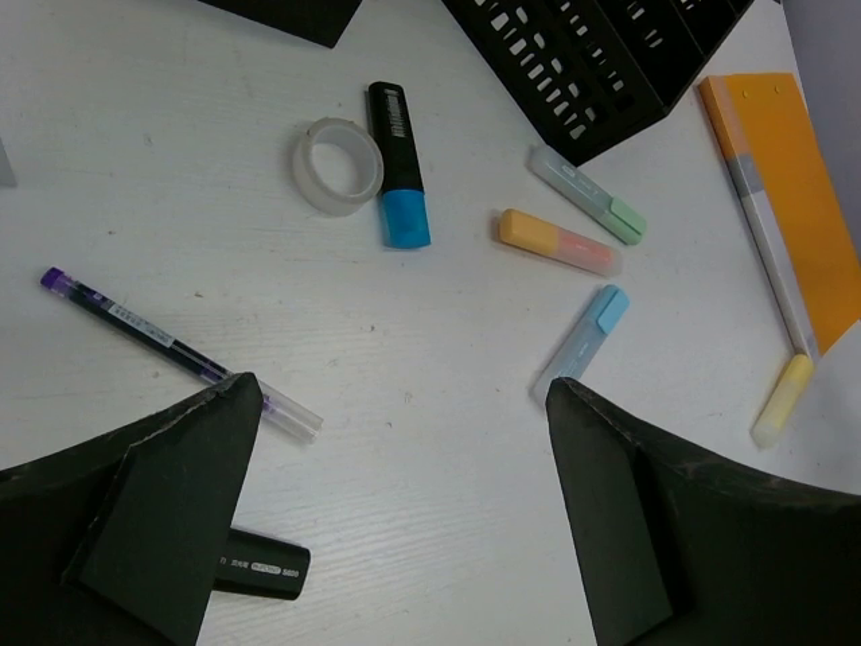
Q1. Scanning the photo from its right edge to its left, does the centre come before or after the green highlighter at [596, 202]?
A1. After.

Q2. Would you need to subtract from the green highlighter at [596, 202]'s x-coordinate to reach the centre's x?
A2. Yes.

